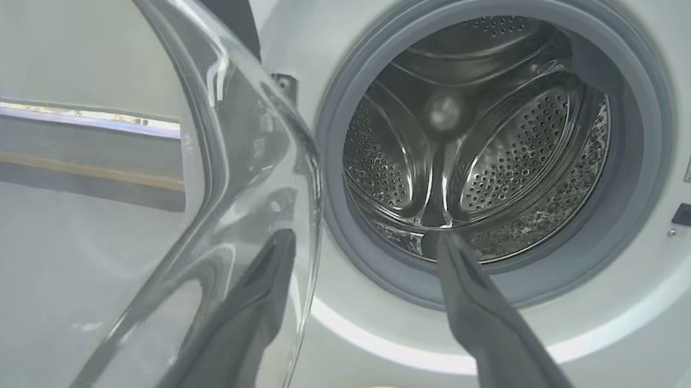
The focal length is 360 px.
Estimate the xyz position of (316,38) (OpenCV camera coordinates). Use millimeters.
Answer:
(-25, -133, 312)

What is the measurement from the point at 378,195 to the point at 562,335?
0.45 meters

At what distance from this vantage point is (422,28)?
0.29 metres

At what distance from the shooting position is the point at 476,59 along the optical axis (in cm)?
62.5

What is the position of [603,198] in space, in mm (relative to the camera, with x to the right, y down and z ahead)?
(276, 4, 364)

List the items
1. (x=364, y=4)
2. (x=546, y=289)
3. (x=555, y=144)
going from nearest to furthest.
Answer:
(x=364, y=4)
(x=546, y=289)
(x=555, y=144)

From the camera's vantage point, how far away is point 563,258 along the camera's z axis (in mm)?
391

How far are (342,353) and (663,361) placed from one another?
381mm

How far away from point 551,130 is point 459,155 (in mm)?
177

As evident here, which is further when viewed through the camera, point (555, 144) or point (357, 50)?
point (555, 144)

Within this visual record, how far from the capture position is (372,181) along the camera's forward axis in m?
0.76

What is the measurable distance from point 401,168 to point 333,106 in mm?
432

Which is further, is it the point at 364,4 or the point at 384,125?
the point at 384,125

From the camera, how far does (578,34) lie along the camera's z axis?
0.30m

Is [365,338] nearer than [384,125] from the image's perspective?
Yes

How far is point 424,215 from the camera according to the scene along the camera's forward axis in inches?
30.73

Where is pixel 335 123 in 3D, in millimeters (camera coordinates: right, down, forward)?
(-9, -66, 342)

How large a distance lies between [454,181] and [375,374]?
0.42m

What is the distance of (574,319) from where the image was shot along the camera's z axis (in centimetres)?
39.6

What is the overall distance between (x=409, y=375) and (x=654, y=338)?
284 mm

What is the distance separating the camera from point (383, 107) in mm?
695

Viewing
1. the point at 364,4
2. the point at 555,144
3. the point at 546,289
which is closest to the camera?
the point at 364,4

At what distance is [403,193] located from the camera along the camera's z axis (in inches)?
30.29
